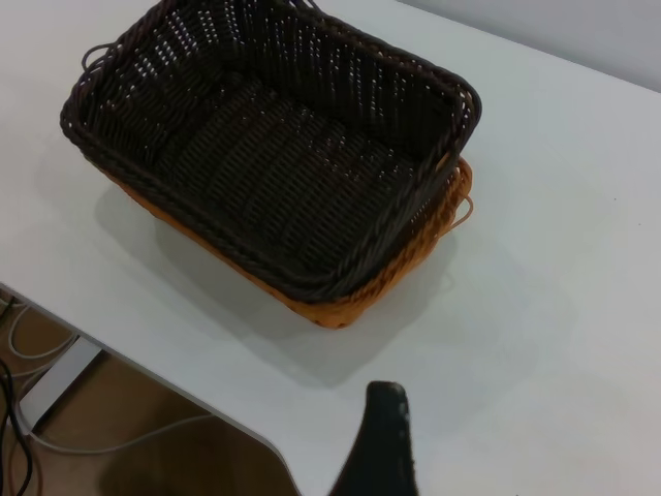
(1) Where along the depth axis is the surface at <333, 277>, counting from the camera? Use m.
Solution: About 0.397 m.
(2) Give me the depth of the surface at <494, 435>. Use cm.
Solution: About 48.5 cm.
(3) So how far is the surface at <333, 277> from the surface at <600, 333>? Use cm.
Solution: About 27.2 cm.
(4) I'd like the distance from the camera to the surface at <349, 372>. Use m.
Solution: About 0.515 m.
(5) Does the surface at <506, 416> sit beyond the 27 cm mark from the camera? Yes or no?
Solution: Yes.
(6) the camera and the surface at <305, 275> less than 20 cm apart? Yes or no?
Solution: No.
